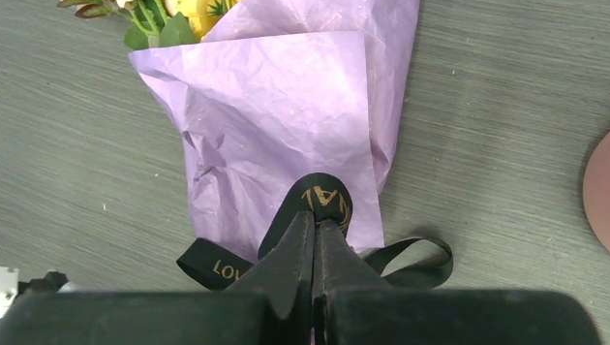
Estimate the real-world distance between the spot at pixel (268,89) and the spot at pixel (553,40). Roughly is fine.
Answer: 22 centimeters
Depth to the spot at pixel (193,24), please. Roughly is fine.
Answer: Maybe 36 centimeters.
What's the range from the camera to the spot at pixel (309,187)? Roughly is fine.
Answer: Roughly 15 centimeters from the viewpoint.
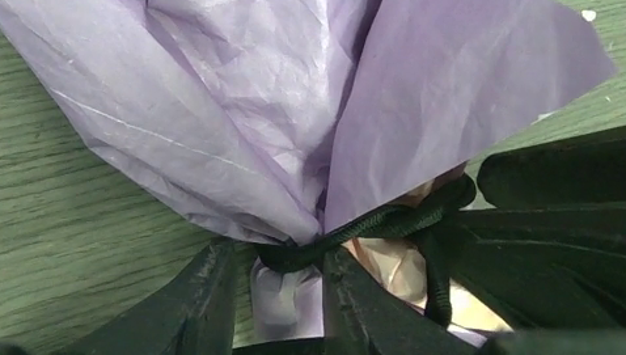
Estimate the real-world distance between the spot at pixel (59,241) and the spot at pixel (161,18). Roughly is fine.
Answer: 6 centimeters
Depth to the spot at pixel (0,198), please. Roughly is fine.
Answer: Maybe 13 centimeters.
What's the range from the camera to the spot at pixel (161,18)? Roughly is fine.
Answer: Roughly 12 centimeters from the viewpoint.
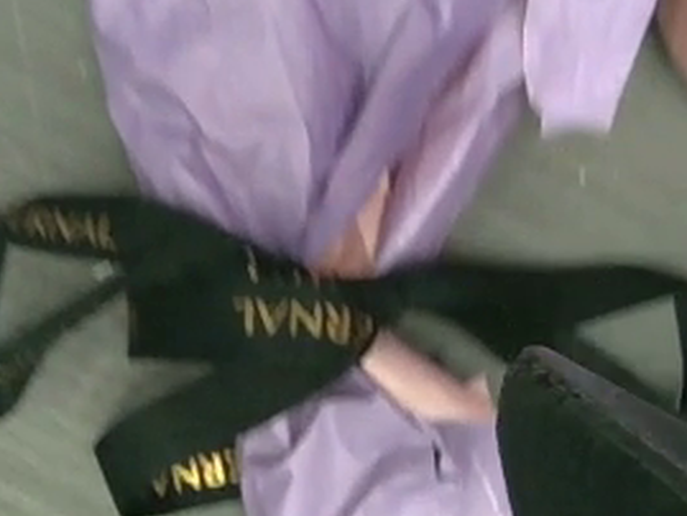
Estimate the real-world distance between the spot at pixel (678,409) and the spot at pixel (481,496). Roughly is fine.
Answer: 9 centimeters
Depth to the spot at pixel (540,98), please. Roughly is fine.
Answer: Maybe 35 centimeters.
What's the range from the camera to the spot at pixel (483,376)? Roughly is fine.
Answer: Roughly 37 centimeters from the viewpoint.
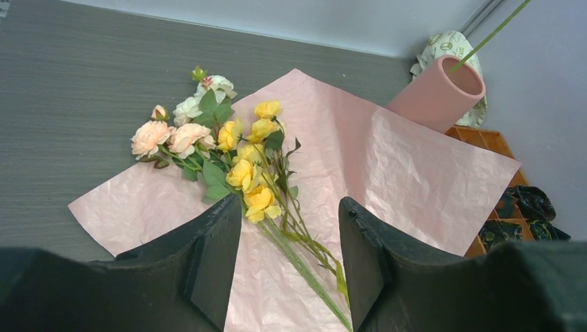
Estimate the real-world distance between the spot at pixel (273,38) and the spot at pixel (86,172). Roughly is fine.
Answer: 53 centimeters
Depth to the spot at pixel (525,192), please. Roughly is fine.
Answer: Maybe 70 centimeters.
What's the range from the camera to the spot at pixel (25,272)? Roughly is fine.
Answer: Roughly 3 centimeters from the viewpoint.
